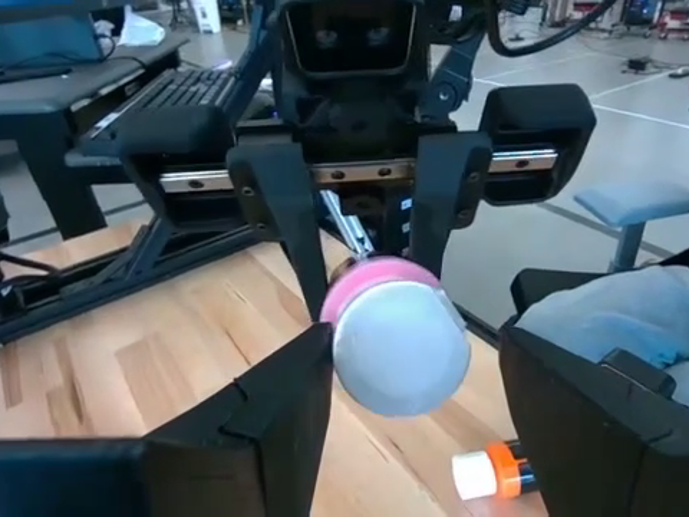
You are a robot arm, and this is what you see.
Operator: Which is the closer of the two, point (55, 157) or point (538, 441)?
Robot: point (538, 441)
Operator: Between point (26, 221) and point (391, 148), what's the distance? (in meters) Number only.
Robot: 2.81
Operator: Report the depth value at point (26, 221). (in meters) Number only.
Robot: 2.47
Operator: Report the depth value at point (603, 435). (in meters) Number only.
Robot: 0.06
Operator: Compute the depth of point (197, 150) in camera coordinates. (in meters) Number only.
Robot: 0.18
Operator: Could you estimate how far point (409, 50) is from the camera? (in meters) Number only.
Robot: 0.17
